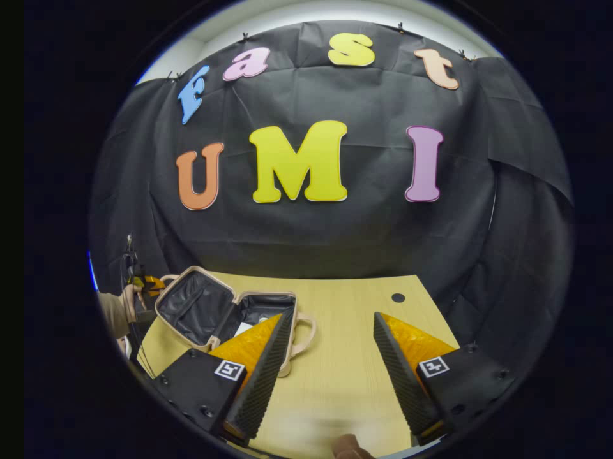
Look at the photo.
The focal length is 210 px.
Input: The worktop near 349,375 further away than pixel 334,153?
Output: no
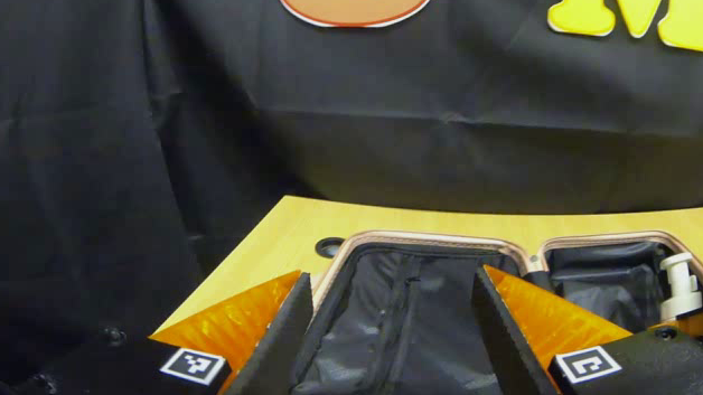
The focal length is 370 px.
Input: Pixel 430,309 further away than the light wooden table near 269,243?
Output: no
